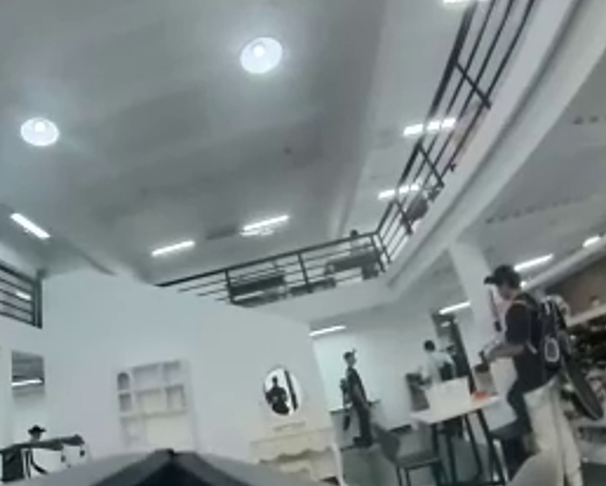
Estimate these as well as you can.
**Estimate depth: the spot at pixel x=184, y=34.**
4.81 m

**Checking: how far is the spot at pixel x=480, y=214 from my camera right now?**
3.83 m

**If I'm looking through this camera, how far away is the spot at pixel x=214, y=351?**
4.62 m

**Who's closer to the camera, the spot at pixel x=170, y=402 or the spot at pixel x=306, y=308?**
the spot at pixel x=170, y=402

